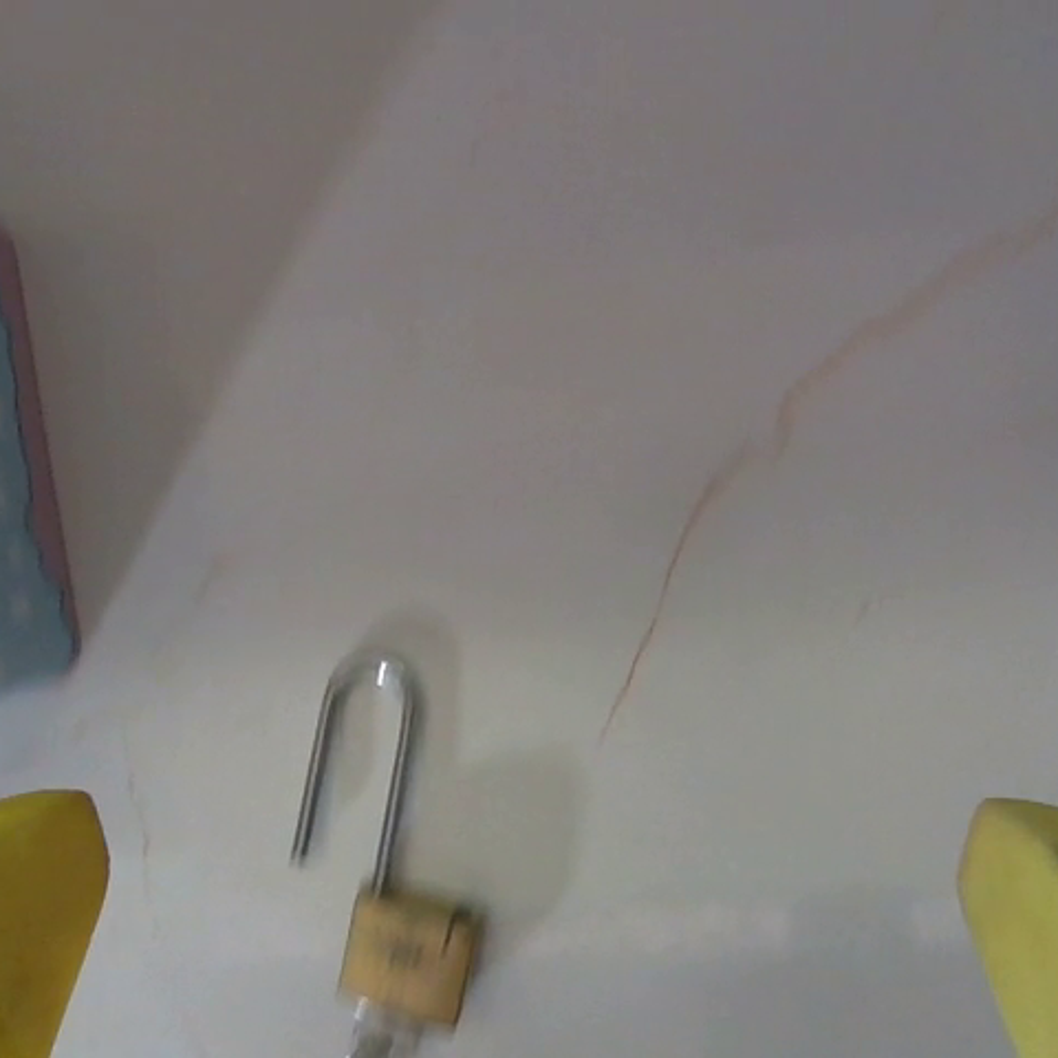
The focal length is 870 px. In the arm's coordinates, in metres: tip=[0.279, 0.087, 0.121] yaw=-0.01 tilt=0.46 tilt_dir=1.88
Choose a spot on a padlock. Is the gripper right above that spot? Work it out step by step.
Padlock: at (404, 948)
Where the gripper would land: (604, 664)
Error right in the image ≈ -0.046 m
Error up in the image ≈ -0.068 m
Image right, in the arm's axes = (cos(yaw), sin(yaw)) = (cos(-0.01), sin(-0.01)) = (1.000, -0.010)
Image up, in the arm's axes = (-sin(yaw), cos(yaw)) = (0.010, 1.000)
Move = error right * image right + error up * image up = -0.046 * (1.000, -0.010) + (-0.068) * (0.010, 1.000) = (-0.047, -0.068) m
New position = tip + move = (0.279, 0.087) + (-0.047, -0.068) = (0.232, 0.019) m
Distance to move = sqrt((-0.047)^2 + (-0.068)^2) = 0.083 m
Lined up (within 0.02 m)? 0.083 >= 0.02, so no
